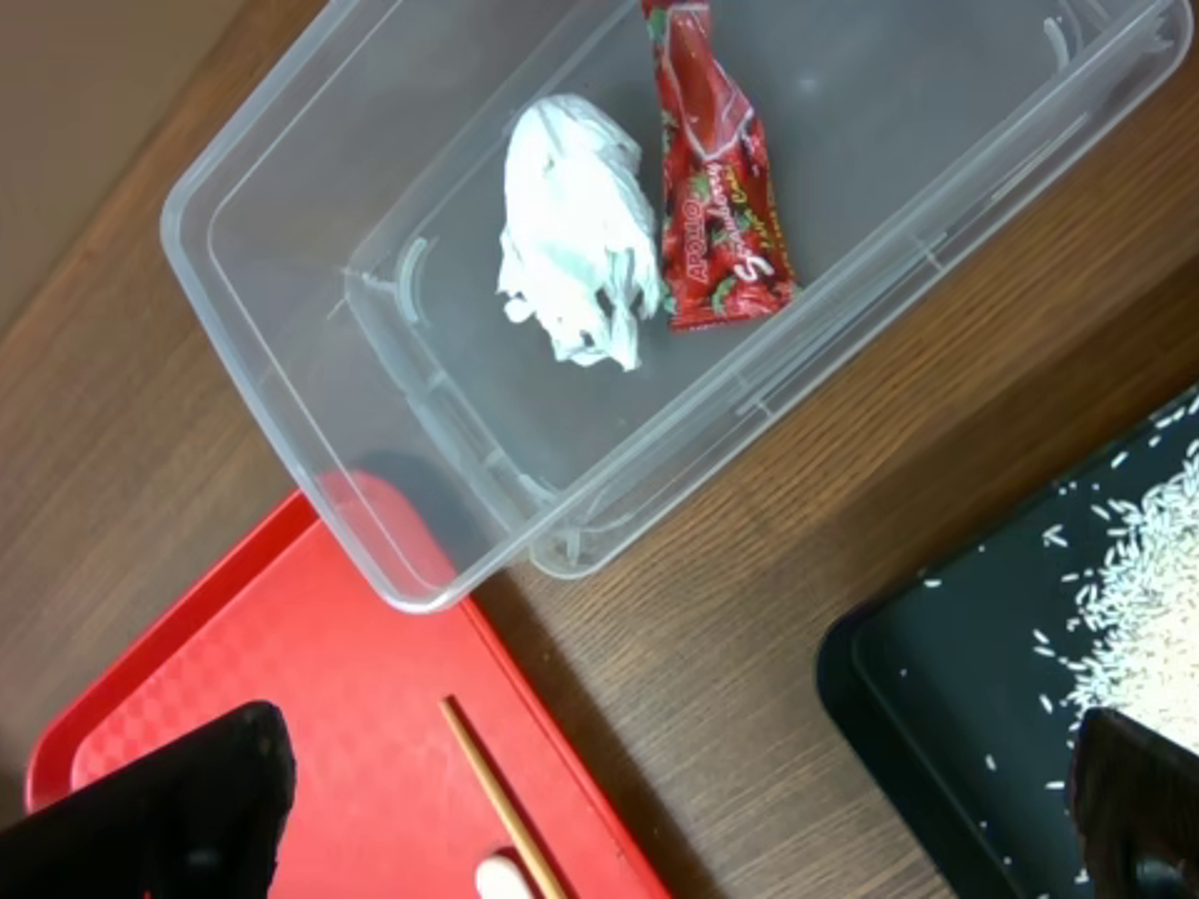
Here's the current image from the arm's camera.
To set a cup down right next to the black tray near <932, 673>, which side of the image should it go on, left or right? right
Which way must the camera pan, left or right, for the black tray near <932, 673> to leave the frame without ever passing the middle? left
